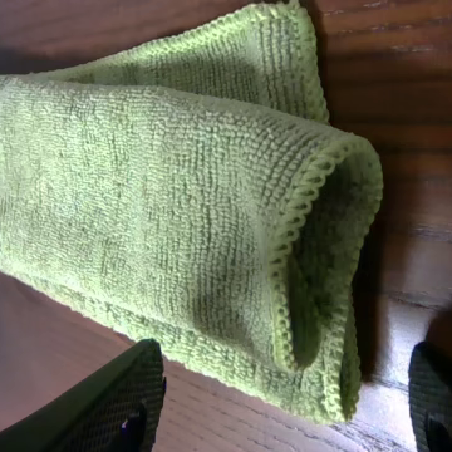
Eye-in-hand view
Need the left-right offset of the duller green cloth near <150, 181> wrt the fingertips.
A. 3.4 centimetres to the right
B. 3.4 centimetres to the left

B

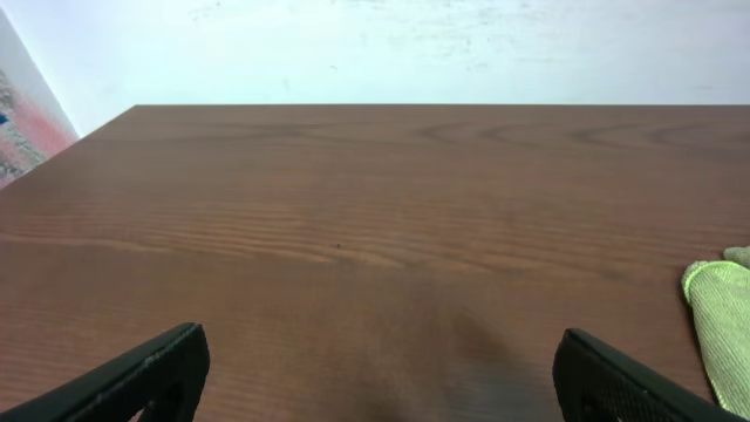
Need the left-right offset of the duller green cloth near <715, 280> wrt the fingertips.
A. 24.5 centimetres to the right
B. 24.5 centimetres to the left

A

